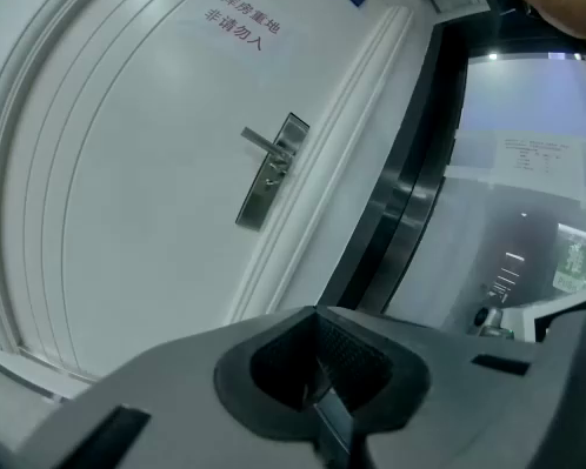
which nearer the spot at (415, 193) or the lock plate at (271, 173)	The lock plate at (271, 173)
lens-to-spot at (239, 275) distance	50.4 centimetres
the spot at (291, 270)/the spot at (188, 258) farther from lens	The spot at (291, 270)
lens-to-spot at (454, 288) distance	40.6 centimetres
depth reading for the spot at (370, 125)	49.2 centimetres
